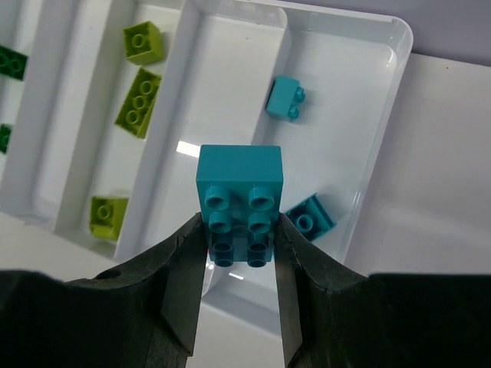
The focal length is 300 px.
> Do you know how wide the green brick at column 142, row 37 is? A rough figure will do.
roughly 4 cm
